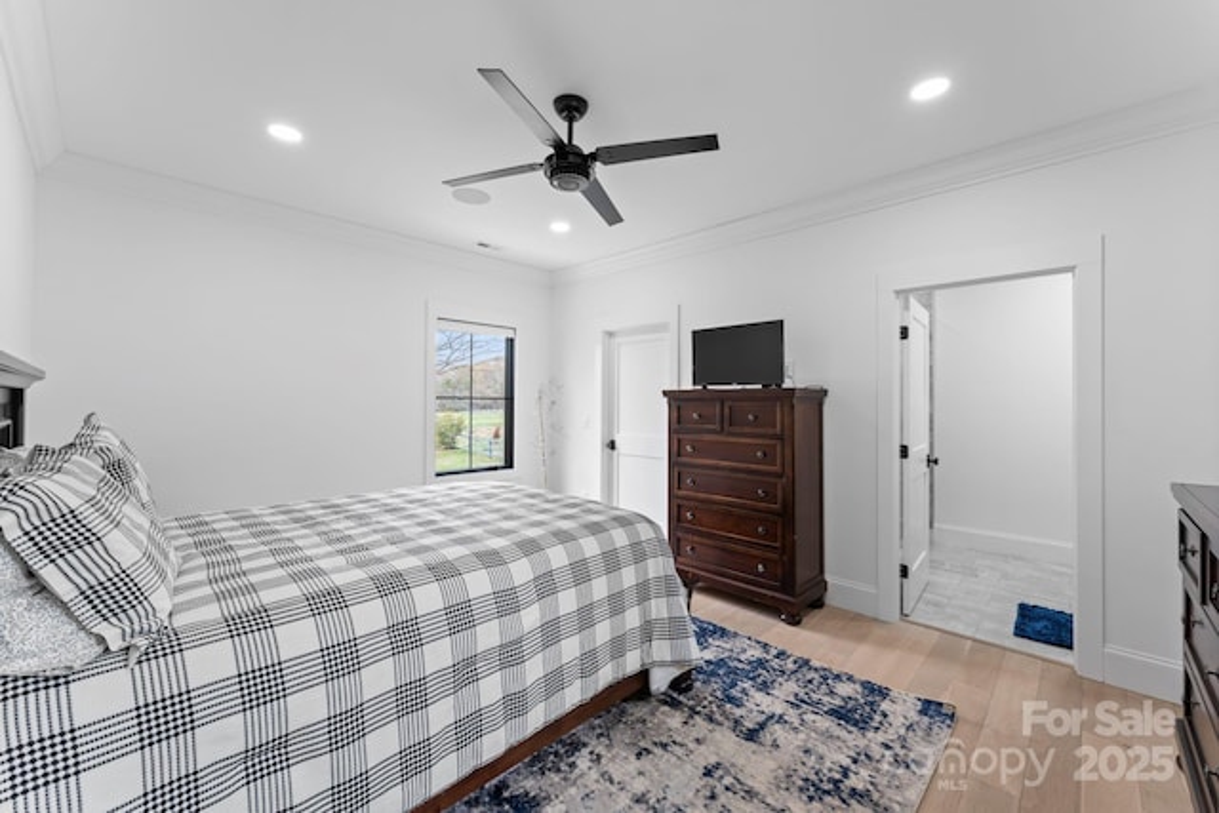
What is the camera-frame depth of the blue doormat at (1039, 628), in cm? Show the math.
Edge pixels: (1014, 618), (1073, 633)
Physical span across the line of sight ≈ 35.1 cm
Apparent span = √((1073 - 1014)² + (633 - 618)²) = 61 px
Focal length ≈ 510 px
Distance = focal length · physical span / apparent span = 510 · 35.1 / 61 = 293.5 cm
